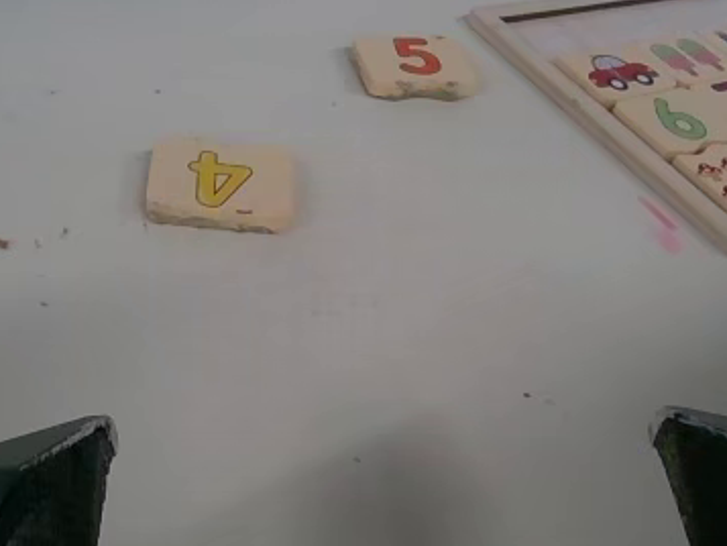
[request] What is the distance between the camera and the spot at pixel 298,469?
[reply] about 0.150 m
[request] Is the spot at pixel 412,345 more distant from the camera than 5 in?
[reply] yes
